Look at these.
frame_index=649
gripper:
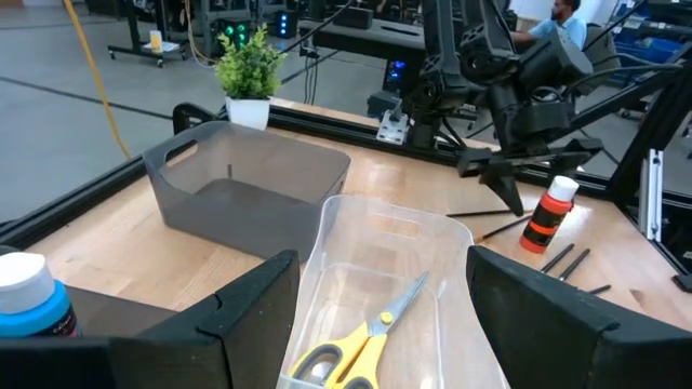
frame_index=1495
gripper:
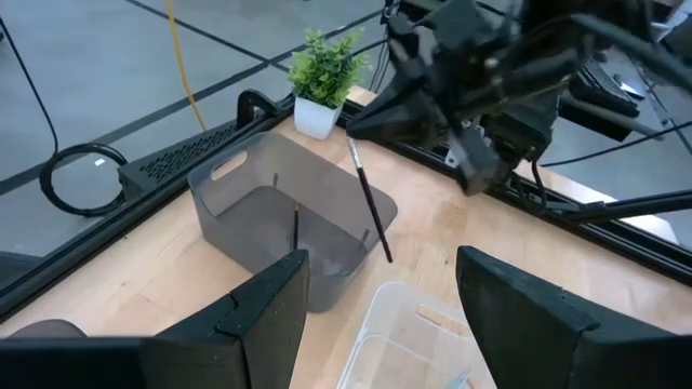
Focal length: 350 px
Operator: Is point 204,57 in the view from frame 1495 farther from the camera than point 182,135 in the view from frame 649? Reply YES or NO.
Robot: YES
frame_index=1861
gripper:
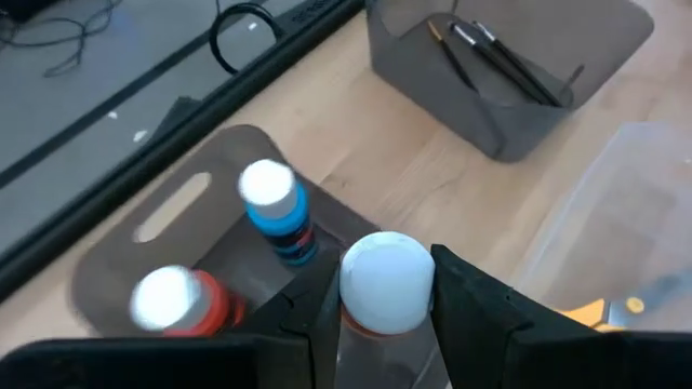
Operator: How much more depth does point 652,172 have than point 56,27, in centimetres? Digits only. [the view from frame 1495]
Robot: 42.3
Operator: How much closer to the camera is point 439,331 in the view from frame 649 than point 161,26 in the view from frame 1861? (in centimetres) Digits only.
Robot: 135.2
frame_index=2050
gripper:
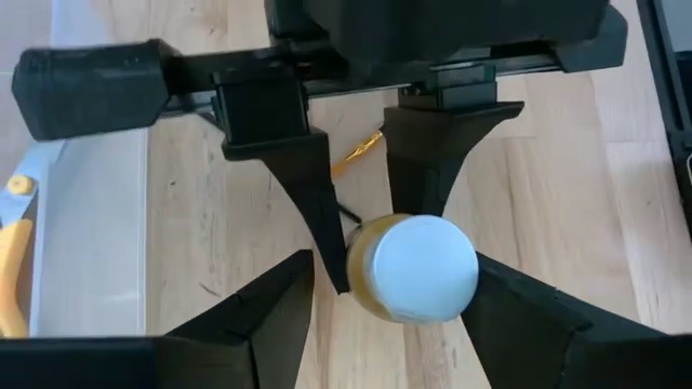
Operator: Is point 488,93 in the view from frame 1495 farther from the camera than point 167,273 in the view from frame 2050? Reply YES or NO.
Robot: YES
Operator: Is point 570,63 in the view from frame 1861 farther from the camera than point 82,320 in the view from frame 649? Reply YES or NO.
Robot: YES
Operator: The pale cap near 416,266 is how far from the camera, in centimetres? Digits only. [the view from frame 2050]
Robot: 8.7
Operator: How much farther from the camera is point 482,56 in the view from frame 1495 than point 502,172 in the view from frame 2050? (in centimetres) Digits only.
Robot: 4.2
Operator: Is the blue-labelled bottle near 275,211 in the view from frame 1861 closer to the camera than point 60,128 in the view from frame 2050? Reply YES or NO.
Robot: NO
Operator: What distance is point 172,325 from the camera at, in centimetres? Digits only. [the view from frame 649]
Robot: 6.1
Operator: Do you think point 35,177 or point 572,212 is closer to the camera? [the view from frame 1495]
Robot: point 572,212
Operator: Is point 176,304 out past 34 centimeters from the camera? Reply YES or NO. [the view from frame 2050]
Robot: NO
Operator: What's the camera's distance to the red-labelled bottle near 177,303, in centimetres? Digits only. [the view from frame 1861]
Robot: 15.3
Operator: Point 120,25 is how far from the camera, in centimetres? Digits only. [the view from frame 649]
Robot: 505.7
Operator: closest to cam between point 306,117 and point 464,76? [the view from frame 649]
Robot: point 464,76
